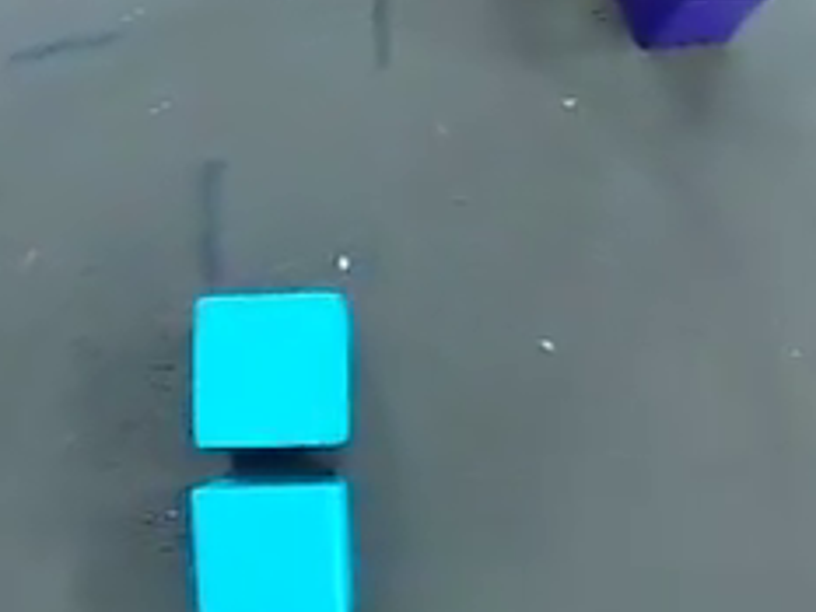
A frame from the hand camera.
(1) If the blue cube at pixel (271, 354) were pushed a little toward the left edge of the frame, would it get farther from the centre?
Solution: yes
(2) Someone sees this photo reflected in a mirror. Which half, right or left, should they look at to find the blue cube at pixel (271, 354)?
Solution: right
